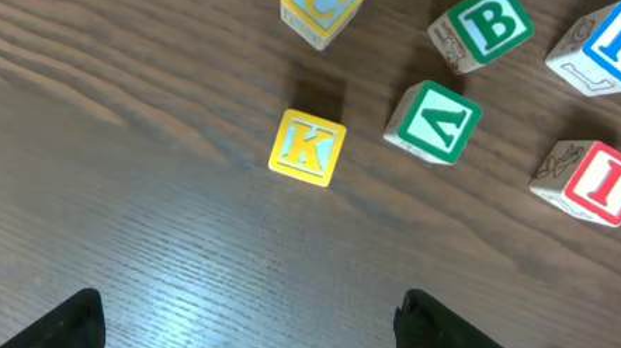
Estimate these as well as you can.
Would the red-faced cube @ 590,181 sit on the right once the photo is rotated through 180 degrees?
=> no
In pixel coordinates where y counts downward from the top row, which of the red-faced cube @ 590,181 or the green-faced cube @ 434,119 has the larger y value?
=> the red-faced cube
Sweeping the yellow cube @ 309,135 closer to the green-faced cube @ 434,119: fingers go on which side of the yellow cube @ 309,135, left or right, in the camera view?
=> left
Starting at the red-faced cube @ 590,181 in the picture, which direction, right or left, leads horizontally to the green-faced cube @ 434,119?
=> left
